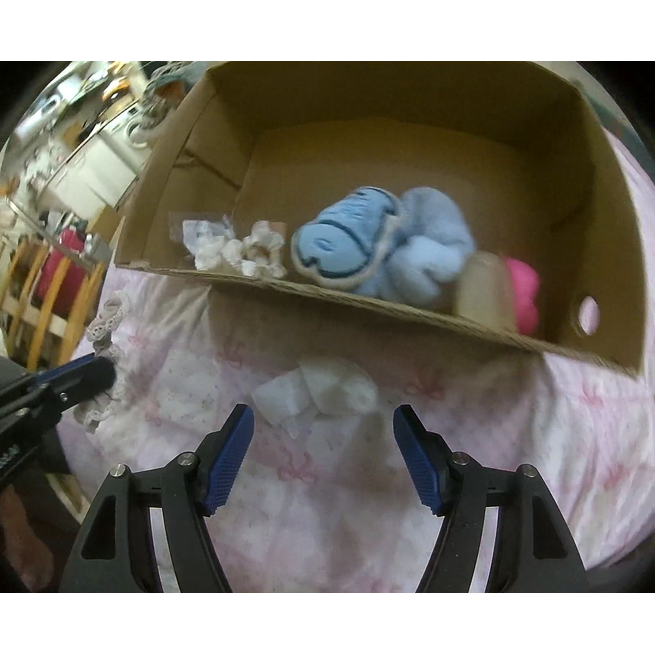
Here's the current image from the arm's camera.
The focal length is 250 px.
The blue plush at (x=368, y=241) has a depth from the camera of 11.1 centimeters.
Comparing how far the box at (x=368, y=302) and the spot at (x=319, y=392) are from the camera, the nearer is the box at (x=368, y=302).
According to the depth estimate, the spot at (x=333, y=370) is 12.3 centimeters from the camera.
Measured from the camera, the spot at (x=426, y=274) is 11.2 centimeters away.
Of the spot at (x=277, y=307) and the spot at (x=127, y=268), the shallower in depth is the spot at (x=127, y=268).
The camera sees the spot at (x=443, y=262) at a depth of 10.9 centimeters.
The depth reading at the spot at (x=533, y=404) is 10.8 centimeters.
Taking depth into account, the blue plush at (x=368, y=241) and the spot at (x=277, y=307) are 8.2 centimeters apart.
